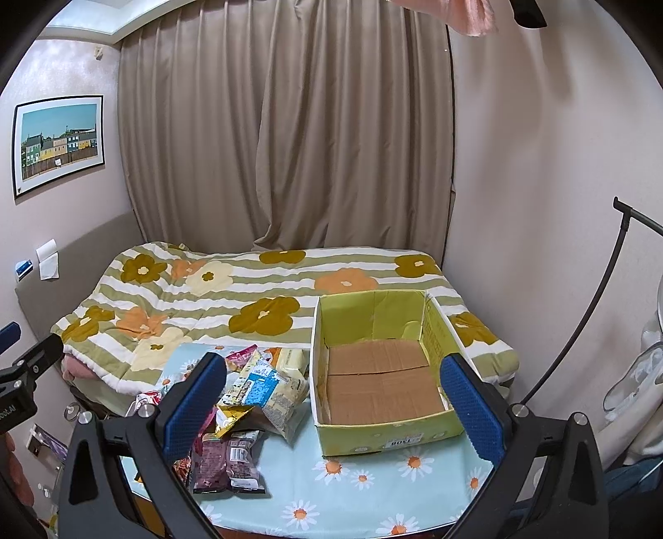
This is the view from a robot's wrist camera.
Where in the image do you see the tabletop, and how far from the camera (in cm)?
<356, 494>, 28.0cm
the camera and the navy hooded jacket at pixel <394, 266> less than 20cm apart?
not in frame
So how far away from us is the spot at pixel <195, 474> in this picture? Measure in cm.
26.1
